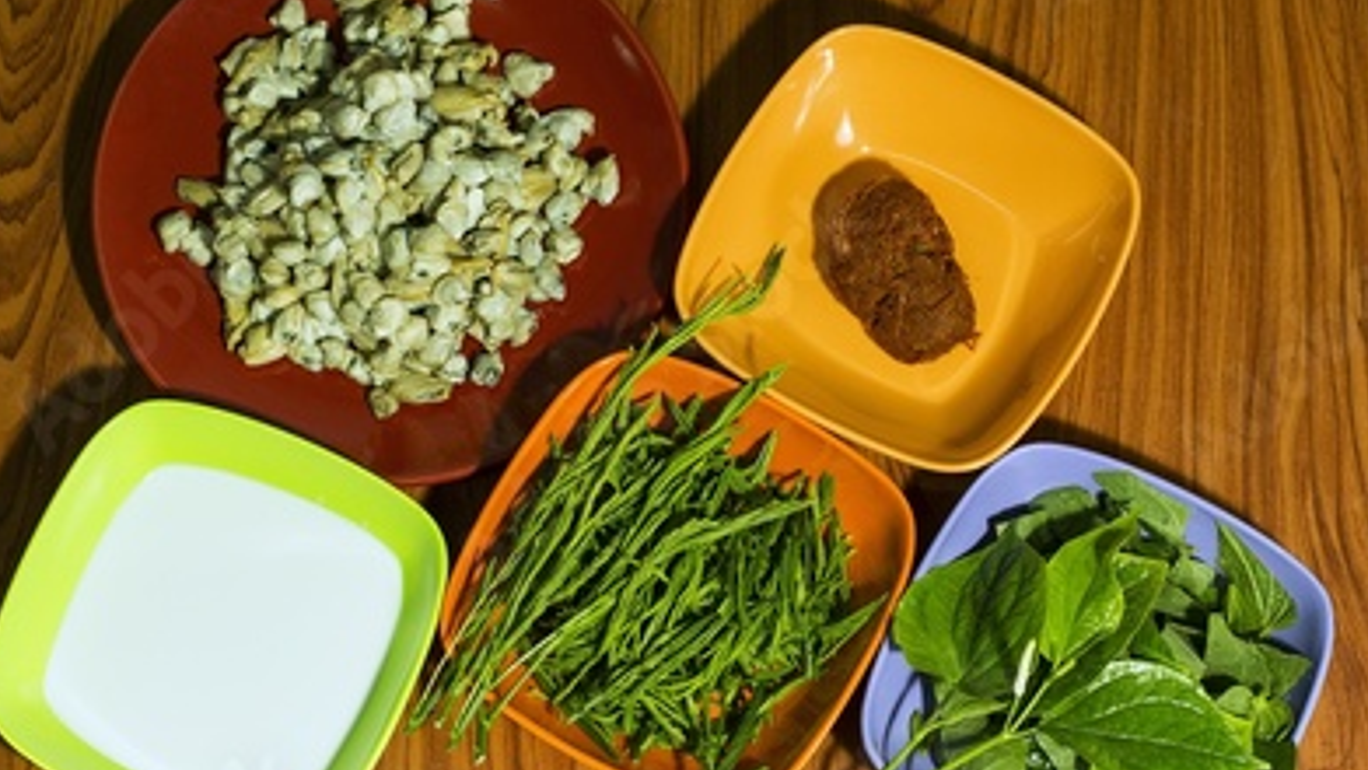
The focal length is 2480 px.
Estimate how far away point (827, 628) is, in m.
0.916
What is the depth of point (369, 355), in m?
0.945
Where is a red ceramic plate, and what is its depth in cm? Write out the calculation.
Position in the image: (190, 141)
Endpoints: (99, 239), (680, 134)
Apparent size = √((680 − 99)² + (239 − 134)²) = 590 px
Real size ≈ 22.5 cm
Distance from the camera = focal length × real size / apparent size = 2480 × 22.5 / 590 = 94.6 cm
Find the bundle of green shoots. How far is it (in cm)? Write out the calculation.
Position in the image: (656, 579)
Endpoints: (481, 754), (774, 250)
Apparent size = √((774 − 481)² + (754 − 250)²) = 583 px
Real size ≈ 21.3 cm
Distance from the camera = focal length × real size / apparent size = 2480 × 21.3 / 583 = 90.6 cm
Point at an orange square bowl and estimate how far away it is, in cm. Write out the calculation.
Position in the image: (792, 456)
Endpoints: (593, 365), (813, 750)
Apparent size = √((813 − 593)² + (750 − 365)²) = 443 px
Real size ≈ 16.7 cm
Distance from the camera = focal length × real size / apparent size = 2480 × 16.7 / 443 = 93.5 cm
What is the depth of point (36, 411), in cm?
96.0
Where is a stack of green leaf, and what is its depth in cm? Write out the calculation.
Position in the image: (1103, 677)
Endpoints: (897, 617), (1289, 729)
Apparent size = √((1289 − 897)² + (729 − 617)²) = 408 px
Real size ≈ 14.6 cm
Distance from the camera = focal length × real size / apparent size = 2480 × 14.6 / 408 = 88.7 cm
